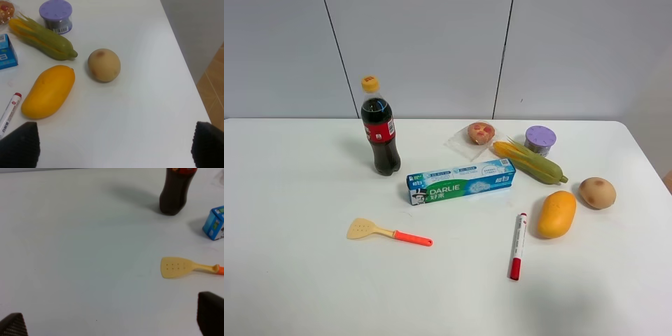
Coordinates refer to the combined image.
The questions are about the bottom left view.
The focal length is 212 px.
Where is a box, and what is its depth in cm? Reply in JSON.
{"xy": [214, 223], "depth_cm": 46.3}
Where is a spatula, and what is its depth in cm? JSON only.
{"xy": [178, 267], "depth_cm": 43.3}
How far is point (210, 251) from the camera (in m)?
0.46
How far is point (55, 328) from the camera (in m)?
0.36
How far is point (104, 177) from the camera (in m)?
0.64
